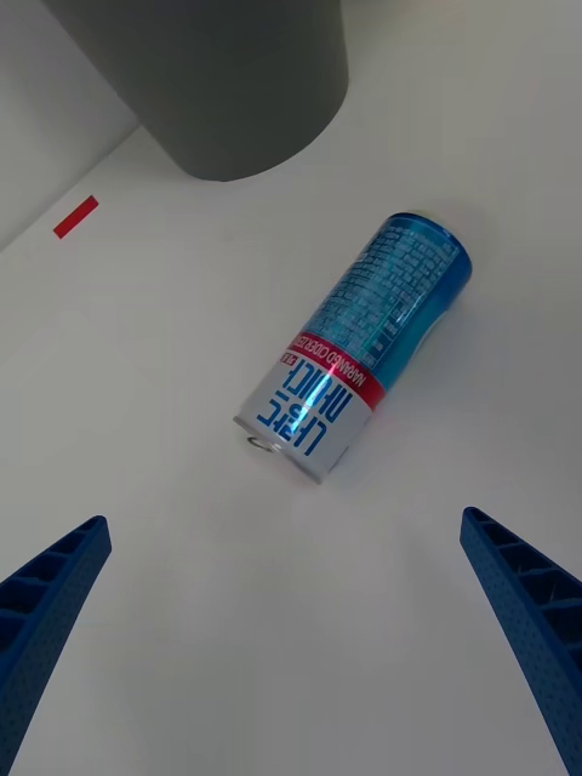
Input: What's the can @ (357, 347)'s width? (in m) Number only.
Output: 0.050
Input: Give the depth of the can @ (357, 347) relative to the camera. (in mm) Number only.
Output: 211
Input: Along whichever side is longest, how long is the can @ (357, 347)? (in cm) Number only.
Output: 12.9
